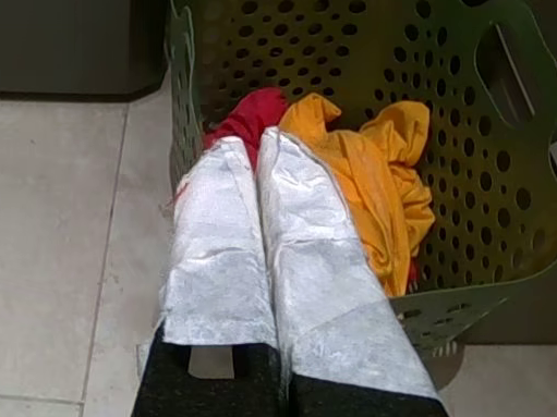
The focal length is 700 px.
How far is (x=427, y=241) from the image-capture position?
2.475 feet

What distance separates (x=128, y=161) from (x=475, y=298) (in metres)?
0.500

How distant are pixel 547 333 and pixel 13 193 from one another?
0.646 metres

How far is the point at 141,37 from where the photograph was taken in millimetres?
856

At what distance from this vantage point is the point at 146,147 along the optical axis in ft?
2.980

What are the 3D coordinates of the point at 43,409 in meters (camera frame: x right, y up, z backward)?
(-0.239, -0.204, -0.696)

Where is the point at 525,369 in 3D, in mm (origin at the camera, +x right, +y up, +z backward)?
(283, -186, -862)

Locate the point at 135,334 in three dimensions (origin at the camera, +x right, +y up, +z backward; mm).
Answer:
(-158, -137, -762)

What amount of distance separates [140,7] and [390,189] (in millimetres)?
364

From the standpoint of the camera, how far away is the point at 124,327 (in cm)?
76.4

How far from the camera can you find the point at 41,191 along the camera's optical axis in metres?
0.839

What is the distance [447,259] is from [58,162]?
1.573 ft

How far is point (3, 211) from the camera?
0.813m

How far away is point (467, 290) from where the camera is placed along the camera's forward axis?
0.530 m

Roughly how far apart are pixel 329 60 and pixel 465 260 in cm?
27.8

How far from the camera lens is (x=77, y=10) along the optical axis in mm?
798

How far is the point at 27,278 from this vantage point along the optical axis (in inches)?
30.40

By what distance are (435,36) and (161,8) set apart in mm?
327
